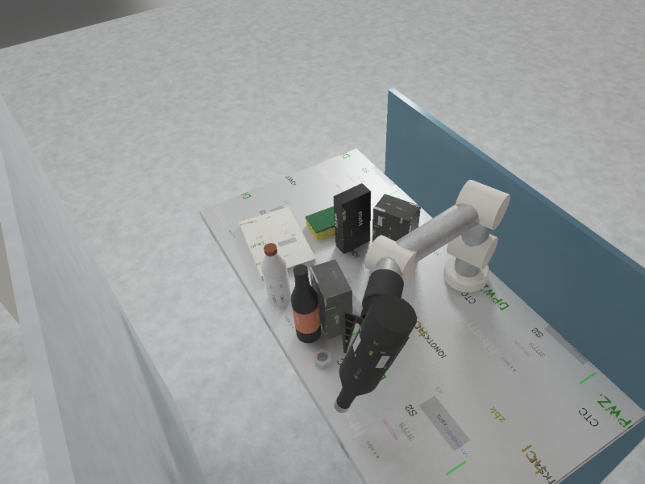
From the bottle at (374, 348), how far is the book at (280, 234) in cm?
67.0
depth from camera for the box at (331, 295)
Report lengths in cm.
109.6
The book at (280, 234) — depth in cm?
142.9
Tell me the distance between the camera and the spot at (476, 199). Report lengths in cm.
110.0
Please tell me the depth of the bottle at (374, 348) as seen from the camera. Report lengths in cm.
81.9
how much deeper in the frame is the spot at (270, 294) than the spot at (601, 435)
Report lengths in cm.
22.9
Give the depth of the spot at (466, 448) relative to the camera. Report lengths in cm.
101.0
